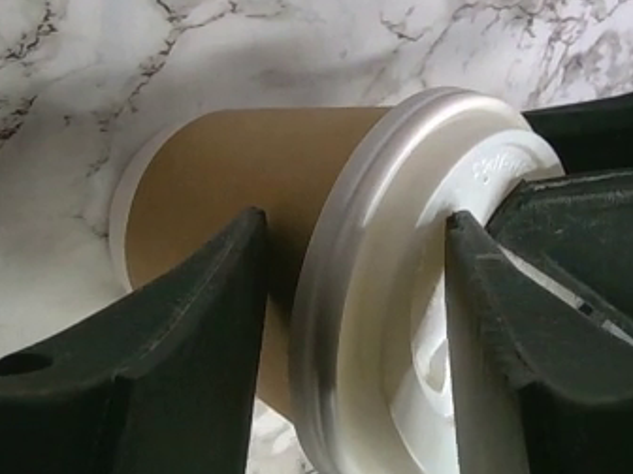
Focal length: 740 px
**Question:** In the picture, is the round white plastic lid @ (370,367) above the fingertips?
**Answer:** no

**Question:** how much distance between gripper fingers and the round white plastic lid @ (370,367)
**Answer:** 2.7 cm

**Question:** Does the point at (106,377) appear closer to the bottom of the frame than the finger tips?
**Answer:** yes

